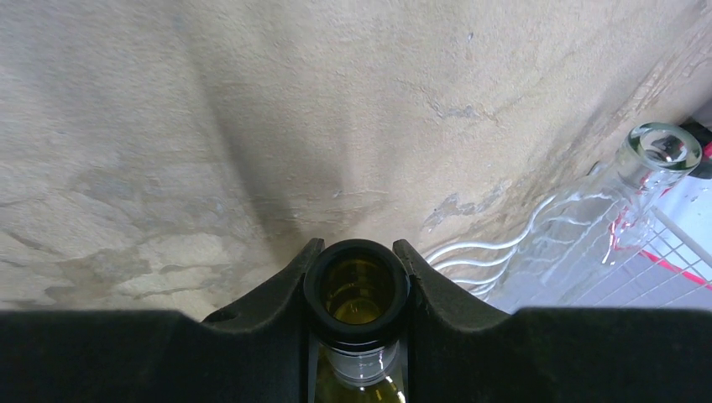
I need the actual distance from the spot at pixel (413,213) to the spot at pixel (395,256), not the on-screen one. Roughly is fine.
0.10 meters
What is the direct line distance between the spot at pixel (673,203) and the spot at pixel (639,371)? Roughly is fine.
0.34 meters
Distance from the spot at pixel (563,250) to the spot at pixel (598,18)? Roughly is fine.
0.25 meters
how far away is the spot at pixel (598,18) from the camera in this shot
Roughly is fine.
0.14 meters
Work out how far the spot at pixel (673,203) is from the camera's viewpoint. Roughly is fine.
0.29 meters
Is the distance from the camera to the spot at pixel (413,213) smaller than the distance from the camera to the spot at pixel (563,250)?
Yes
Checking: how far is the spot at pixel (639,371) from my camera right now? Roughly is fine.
0.03 meters
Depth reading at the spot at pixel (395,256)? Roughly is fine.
0.11 meters
